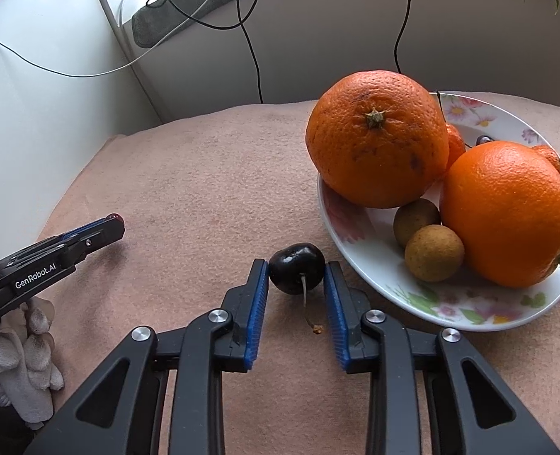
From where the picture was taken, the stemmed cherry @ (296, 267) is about 11.6 centimeters away.
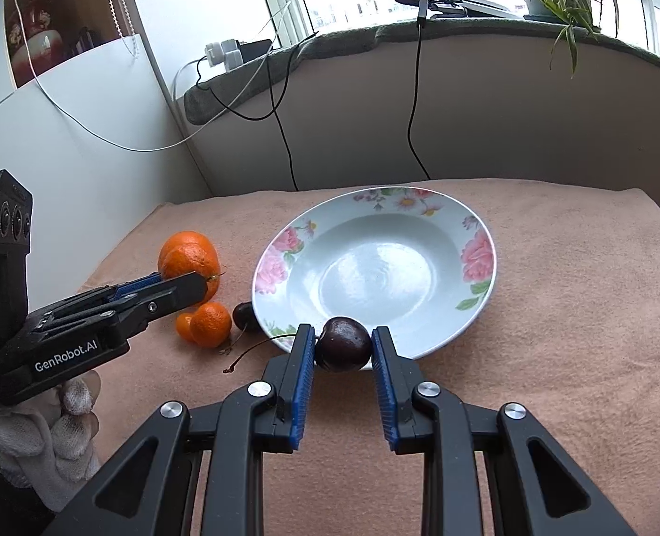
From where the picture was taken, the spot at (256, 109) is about 45.2 centimeters away.
